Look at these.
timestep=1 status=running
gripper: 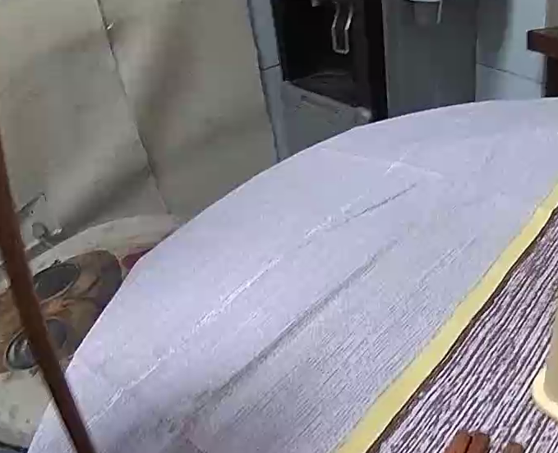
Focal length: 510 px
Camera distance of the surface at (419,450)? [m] roughly 0.179 m
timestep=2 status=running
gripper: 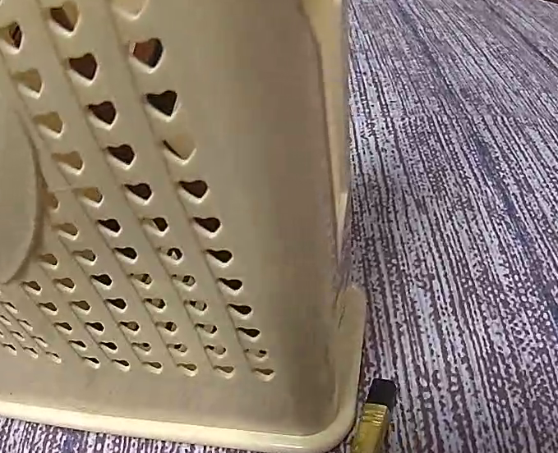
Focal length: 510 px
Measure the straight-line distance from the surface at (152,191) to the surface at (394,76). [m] roughly 0.242 m
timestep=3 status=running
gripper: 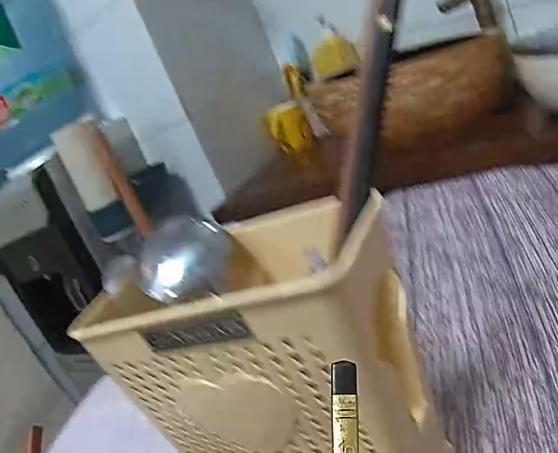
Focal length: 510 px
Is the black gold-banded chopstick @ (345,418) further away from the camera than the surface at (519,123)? no
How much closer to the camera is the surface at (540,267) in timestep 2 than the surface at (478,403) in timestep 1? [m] 0.032 m
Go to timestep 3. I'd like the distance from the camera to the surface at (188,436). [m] roughly 0.227 m
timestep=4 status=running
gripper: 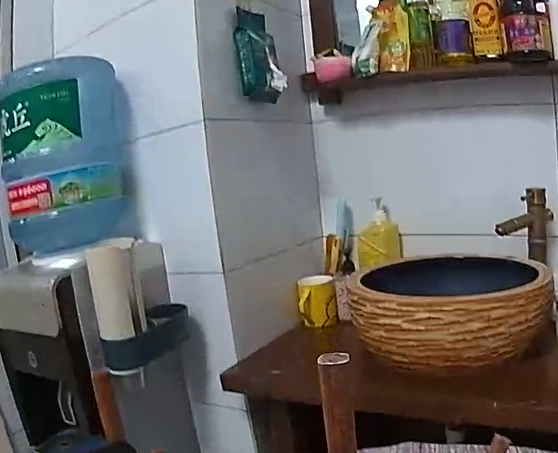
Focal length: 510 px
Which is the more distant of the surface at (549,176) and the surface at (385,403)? the surface at (549,176)
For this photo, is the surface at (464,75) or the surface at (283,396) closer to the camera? the surface at (283,396)
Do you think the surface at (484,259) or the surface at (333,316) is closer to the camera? the surface at (484,259)
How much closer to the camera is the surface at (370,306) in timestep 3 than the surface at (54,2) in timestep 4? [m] 0.994 m
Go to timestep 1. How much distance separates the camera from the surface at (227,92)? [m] roughly 1.078 m
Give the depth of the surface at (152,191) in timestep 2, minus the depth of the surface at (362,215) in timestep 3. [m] -0.131 m
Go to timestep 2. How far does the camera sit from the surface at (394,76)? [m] roughly 0.283 m
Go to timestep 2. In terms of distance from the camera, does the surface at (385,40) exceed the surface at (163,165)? yes
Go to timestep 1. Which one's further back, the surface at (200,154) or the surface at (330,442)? the surface at (200,154)
